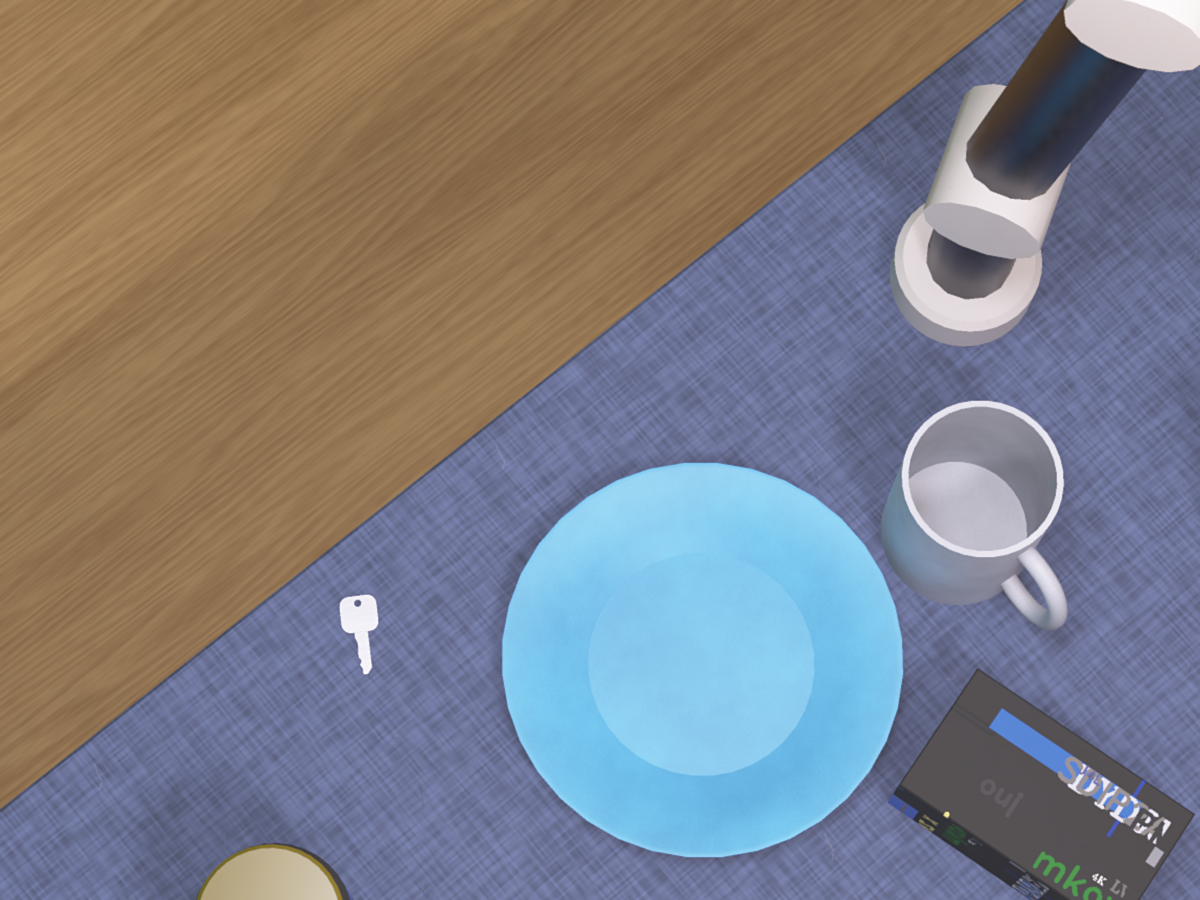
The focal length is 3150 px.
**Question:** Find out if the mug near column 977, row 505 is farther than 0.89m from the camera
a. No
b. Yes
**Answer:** b

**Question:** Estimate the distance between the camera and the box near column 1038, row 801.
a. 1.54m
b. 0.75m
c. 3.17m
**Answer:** a

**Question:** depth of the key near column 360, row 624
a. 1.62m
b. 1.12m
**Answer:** a

